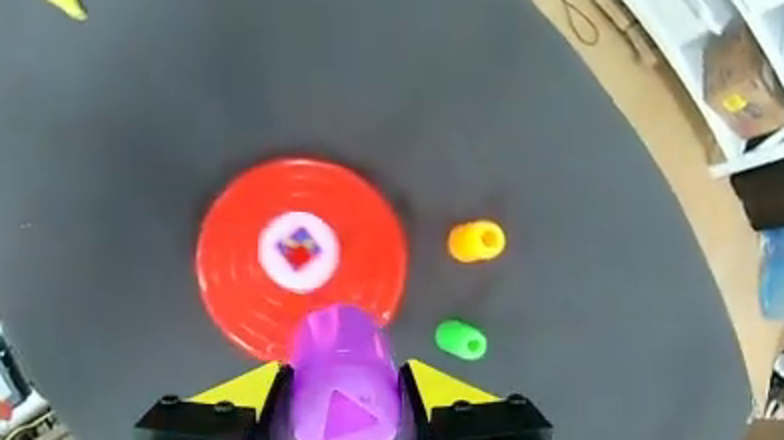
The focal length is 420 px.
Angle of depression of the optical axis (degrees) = 77
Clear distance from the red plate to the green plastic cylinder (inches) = 1.8
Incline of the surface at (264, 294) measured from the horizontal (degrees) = 2
